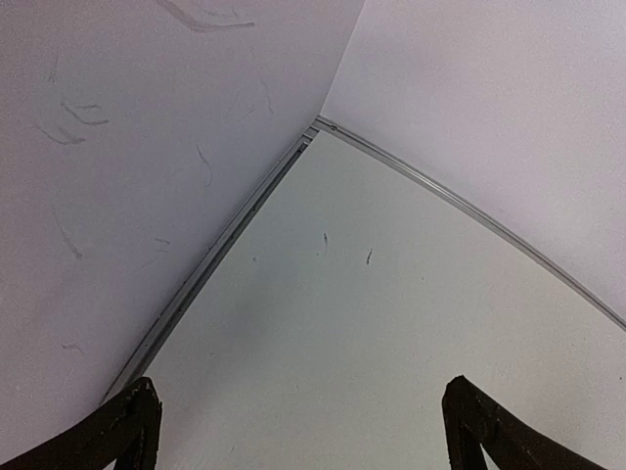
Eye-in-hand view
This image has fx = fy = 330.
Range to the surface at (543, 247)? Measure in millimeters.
Somewhere near 562 mm.

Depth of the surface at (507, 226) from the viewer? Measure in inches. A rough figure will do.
23 in, roughly.

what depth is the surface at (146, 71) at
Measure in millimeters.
It's about 139 mm away.

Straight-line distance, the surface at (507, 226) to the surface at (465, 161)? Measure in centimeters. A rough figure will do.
Around 17 cm, point to point.

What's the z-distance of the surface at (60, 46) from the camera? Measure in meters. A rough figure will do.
It's about 0.09 m away.

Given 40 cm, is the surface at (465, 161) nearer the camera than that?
No

